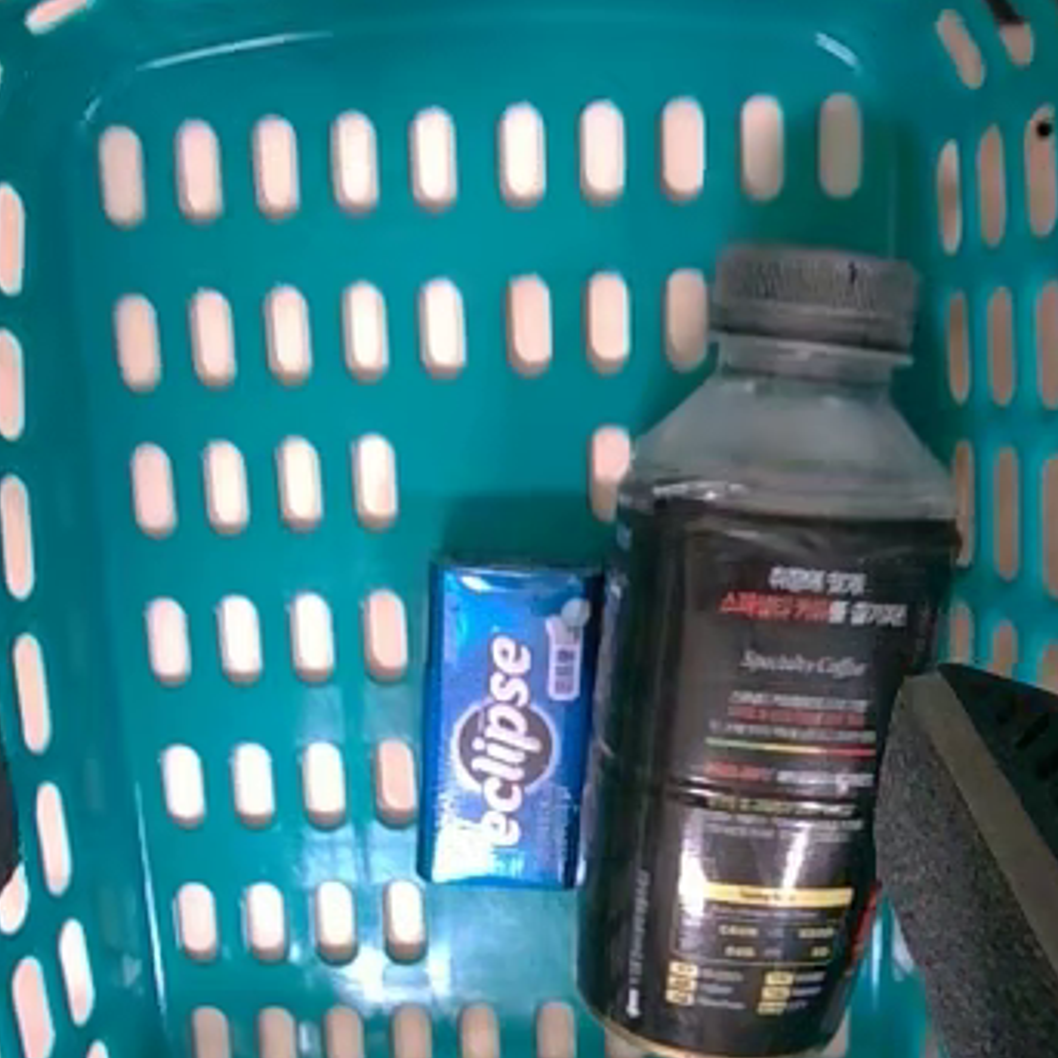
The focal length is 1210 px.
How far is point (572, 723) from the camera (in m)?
0.273
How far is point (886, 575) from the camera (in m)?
0.221
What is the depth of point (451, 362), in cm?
28.1
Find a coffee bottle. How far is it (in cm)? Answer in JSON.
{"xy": [763, 769], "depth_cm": 22.8}
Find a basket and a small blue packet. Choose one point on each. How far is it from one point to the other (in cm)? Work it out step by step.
Basket: at (473, 44), depth ≈ 26.7 cm
Small blue packet: at (507, 723), depth ≈ 27.3 cm
Gap in the image plane ≈ 15.2 cm
Depth gap = 27.3 - 26.7 = 0.6 cm
Straight-line distance = sqrt(gap in the image plane^2 + depth gap^2) = sqrt(15.2^2 + 0.6^2) = 15.2 cm
